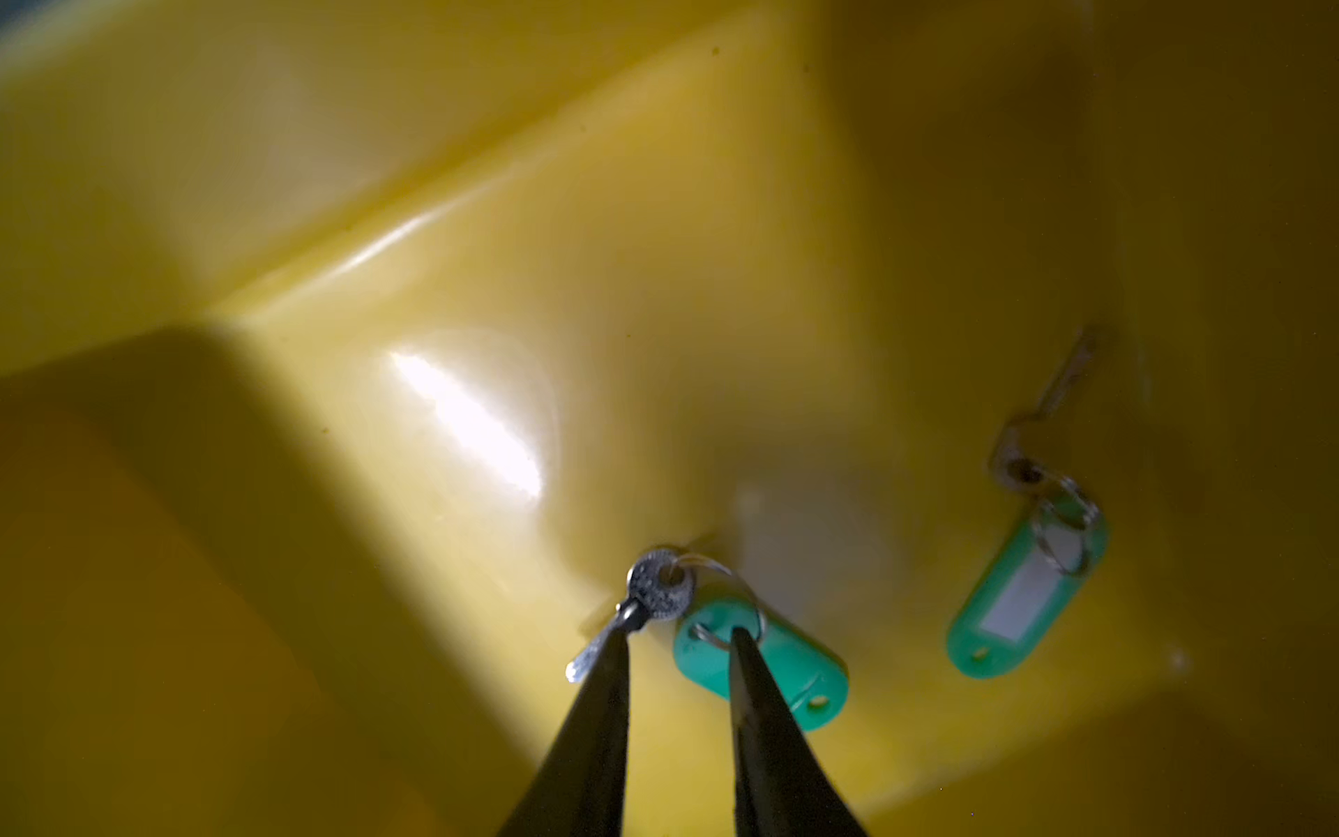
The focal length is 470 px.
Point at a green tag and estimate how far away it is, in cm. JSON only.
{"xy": [1025, 591], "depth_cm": 11.5}
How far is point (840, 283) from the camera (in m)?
0.094
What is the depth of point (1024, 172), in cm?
9.2
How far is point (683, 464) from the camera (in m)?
0.101
